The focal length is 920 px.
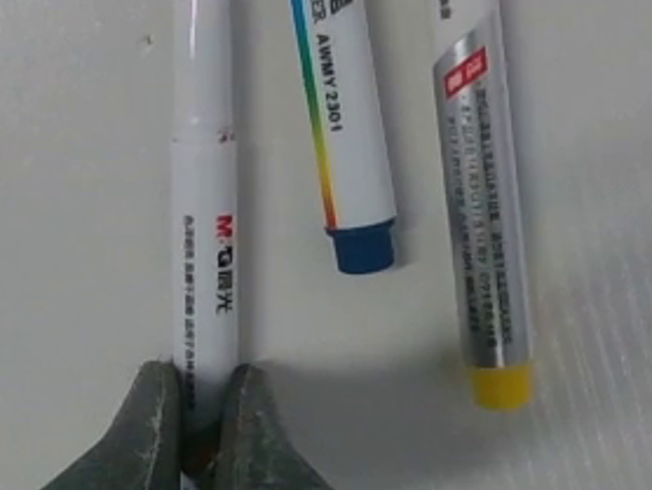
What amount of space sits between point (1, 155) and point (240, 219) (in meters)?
0.038

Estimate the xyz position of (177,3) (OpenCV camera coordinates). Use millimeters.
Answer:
(-22, -35, 132)

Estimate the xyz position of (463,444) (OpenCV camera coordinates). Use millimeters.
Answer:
(22, 33, 153)

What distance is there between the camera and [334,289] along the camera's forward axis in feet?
0.477

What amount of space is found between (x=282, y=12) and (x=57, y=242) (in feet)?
0.162

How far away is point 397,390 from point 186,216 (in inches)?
1.76

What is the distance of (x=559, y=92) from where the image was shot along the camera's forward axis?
0.139 m

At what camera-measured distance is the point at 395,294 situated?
146 mm

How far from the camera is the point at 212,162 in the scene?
0.134 meters

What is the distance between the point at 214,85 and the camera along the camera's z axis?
0.434 ft

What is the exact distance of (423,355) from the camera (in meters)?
0.148

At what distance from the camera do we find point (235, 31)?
0.135m

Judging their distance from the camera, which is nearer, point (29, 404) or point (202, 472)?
point (202, 472)

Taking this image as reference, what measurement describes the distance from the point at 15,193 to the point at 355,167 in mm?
53

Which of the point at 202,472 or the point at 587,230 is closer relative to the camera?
the point at 202,472

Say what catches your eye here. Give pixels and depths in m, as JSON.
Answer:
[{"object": "thin white pen", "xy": [202, 155], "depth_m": 0.134}]

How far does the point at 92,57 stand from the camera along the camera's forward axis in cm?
13.5
